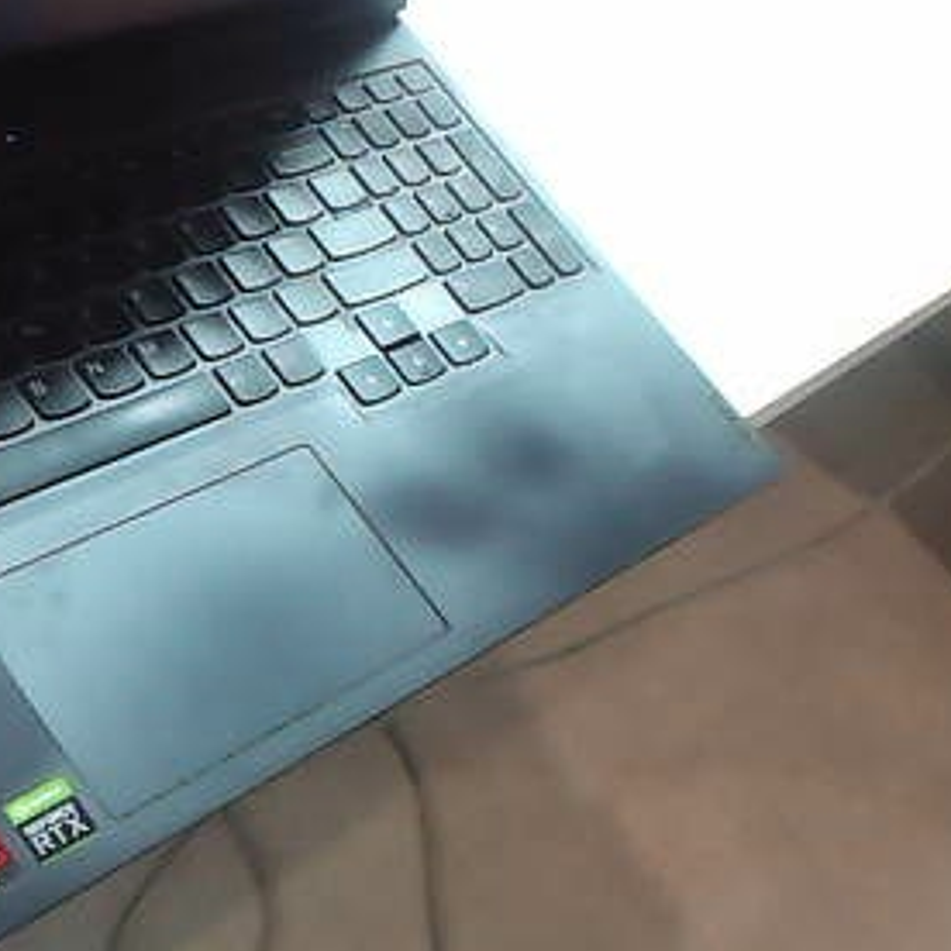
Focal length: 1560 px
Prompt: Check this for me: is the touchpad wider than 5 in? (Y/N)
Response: N

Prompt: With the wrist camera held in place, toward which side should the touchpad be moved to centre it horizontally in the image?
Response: Right

